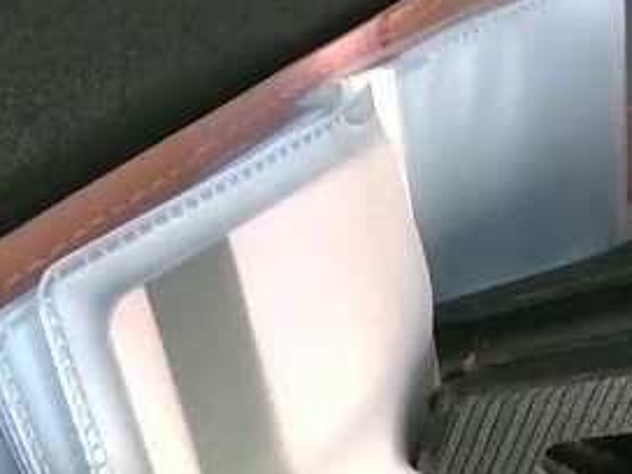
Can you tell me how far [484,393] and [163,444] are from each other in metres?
0.049

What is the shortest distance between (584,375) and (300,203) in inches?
1.76

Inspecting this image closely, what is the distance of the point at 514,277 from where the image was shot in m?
0.154

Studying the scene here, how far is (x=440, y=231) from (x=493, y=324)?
1.6cm

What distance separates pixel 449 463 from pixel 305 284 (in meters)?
0.037

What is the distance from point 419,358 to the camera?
126mm

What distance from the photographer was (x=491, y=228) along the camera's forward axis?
0.146 m

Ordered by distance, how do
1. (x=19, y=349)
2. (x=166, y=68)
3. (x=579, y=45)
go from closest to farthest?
(x=19, y=349) < (x=166, y=68) < (x=579, y=45)

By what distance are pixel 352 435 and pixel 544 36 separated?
68 millimetres

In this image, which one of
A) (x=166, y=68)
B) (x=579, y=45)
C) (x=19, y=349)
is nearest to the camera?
(x=19, y=349)

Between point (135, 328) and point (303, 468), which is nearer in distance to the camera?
point (135, 328)

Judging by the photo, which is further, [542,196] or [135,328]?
[542,196]

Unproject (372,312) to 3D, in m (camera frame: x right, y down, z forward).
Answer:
(0.007, 0.010, 0.116)

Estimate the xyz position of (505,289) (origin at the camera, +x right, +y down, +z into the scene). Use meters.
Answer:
(0.028, 0.008, 0.139)

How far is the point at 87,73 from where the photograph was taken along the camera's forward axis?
0.093 m

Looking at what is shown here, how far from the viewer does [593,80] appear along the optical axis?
0.502 feet

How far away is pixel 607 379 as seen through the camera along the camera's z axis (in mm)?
119

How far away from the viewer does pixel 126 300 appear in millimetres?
84

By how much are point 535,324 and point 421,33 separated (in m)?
0.046

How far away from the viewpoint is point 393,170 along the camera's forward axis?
11.9cm

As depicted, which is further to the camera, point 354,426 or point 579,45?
point 579,45

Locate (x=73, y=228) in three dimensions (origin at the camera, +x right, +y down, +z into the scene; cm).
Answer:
(-2.4, -0.1, 8.9)

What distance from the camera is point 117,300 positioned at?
3.27 inches
